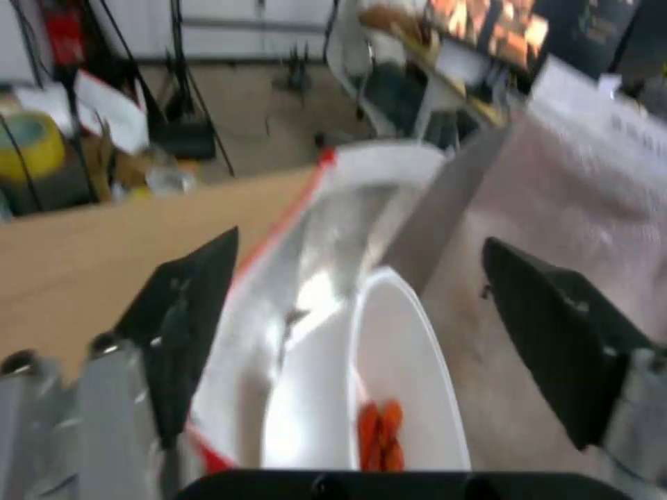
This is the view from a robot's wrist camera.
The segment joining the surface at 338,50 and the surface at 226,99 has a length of 38.3 in.
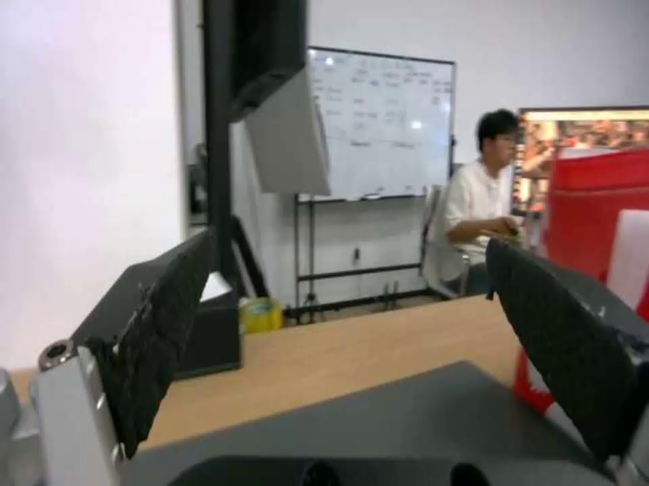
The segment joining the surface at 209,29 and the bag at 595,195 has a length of 28.8 in.
